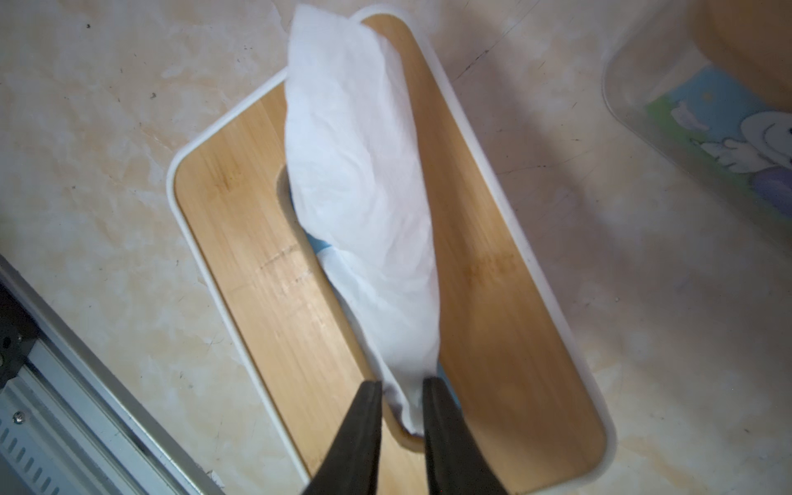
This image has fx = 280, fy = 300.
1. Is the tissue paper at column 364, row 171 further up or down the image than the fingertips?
Up.
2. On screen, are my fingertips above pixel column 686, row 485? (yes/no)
Yes.
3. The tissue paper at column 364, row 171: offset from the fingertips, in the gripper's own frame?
0.4 inches left, 2.8 inches up, 0.6 inches forward.
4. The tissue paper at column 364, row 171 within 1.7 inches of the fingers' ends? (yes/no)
No.
